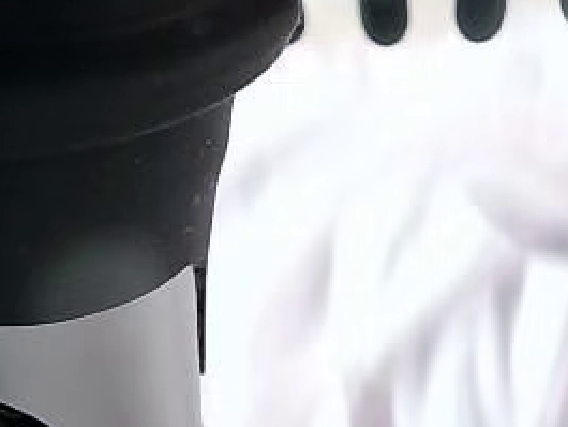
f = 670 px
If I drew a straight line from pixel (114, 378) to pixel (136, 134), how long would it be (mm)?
~32 millimetres

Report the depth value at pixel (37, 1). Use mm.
~54 millimetres

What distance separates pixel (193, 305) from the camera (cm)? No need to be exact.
~9 centimetres

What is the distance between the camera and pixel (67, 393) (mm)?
~81 millimetres

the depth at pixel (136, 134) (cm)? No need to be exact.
~6 centimetres

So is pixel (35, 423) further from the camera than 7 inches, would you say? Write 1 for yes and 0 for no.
0

